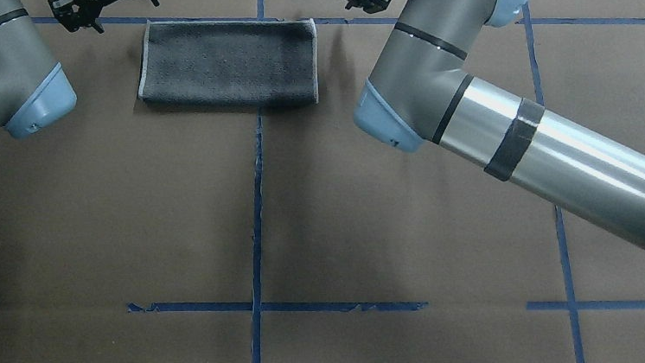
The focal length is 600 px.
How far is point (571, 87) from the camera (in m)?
0.860
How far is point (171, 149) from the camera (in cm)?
82.7
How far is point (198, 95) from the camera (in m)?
0.839
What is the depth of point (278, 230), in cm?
78.9
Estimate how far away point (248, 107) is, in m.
0.845
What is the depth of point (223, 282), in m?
0.765
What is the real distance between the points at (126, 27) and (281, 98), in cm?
25.6
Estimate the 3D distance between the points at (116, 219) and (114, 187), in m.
0.043
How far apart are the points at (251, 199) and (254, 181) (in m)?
0.025
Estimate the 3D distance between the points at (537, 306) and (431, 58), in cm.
40.6
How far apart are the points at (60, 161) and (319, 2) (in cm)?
43.3
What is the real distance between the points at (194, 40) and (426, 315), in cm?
48.4
